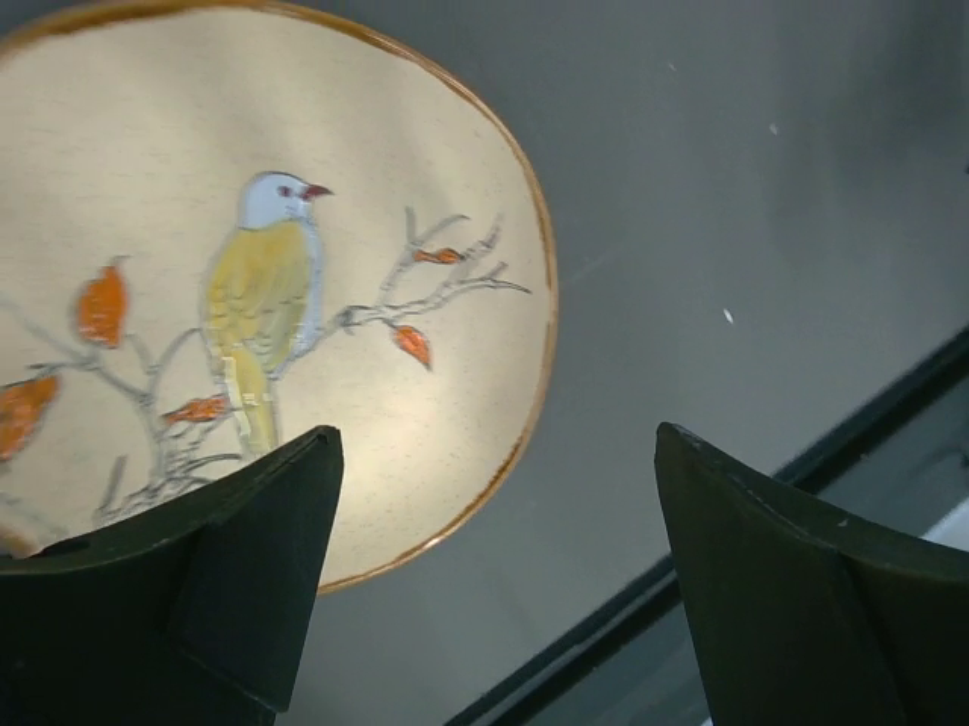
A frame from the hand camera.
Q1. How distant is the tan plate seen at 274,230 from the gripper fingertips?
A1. Approx. 10.8 centimetres

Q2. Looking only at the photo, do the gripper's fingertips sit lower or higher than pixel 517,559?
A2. Higher

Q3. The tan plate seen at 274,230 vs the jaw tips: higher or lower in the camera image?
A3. Higher

